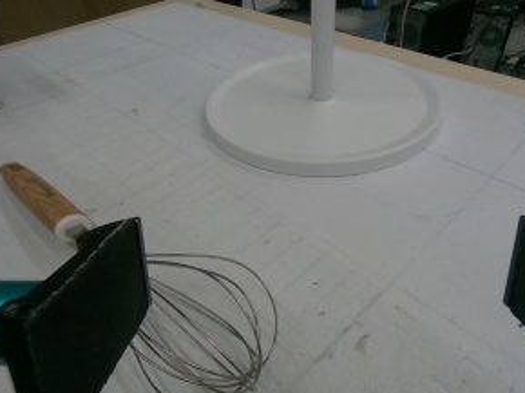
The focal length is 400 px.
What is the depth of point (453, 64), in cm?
41.7
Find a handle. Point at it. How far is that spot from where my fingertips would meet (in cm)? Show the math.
Where the fingertips would meet: pixel (314, 240), depth ≈ 11.2 cm
Handle: pixel (57, 212), depth ≈ 23.0 cm
Ahead = object depth - fingertip depth = 23.0 - 11.2 = 11.8 cm
Right of the fingertips ≈ -14.2 cm
Down from the fingertips ≈ -0.9 cm
Straight-line distance = sqrt(ahead^2 + right^2 + down^2) = sqrt(11.8^2 + (-14.2)^2 + (-0.9)^2) = 18.5 cm
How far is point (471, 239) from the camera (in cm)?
22.2
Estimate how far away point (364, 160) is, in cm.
27.6
